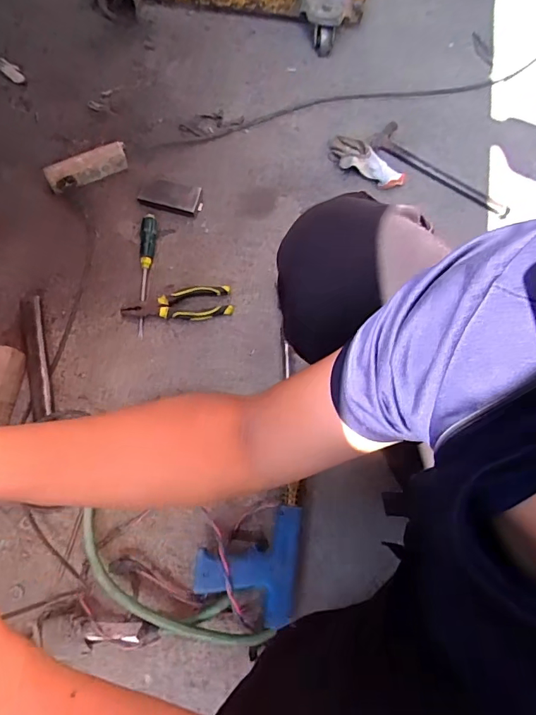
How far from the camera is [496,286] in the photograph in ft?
0.827

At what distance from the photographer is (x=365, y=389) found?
1.046 feet

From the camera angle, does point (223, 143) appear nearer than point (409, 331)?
No

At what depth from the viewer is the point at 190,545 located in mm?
734

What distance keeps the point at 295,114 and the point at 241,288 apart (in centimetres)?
41.2

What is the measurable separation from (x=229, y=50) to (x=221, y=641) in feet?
3.803

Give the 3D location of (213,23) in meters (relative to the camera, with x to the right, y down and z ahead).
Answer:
(-0.122, -0.747, 1.034)

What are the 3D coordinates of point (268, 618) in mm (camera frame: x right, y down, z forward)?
(0, 377, 668)

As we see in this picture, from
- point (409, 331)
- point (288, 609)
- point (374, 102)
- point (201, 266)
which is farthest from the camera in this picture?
point (374, 102)

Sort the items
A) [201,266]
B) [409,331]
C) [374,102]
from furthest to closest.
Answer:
[374,102] > [201,266] > [409,331]

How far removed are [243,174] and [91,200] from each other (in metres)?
0.303

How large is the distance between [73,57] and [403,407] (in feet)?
3.644

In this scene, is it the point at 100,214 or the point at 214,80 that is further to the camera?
the point at 214,80

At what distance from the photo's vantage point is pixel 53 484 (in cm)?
33.5

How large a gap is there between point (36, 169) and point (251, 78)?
1.653ft

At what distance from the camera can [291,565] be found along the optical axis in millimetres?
709

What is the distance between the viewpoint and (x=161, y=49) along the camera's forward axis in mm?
1032

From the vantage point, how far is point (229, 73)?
1.026 meters

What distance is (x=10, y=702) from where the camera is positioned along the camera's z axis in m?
0.273

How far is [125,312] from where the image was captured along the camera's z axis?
818 millimetres

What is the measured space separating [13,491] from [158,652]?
0.494 meters

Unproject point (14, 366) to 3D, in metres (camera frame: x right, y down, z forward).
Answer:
(-0.413, 0.015, 0.752)

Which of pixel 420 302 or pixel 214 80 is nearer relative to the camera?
pixel 420 302
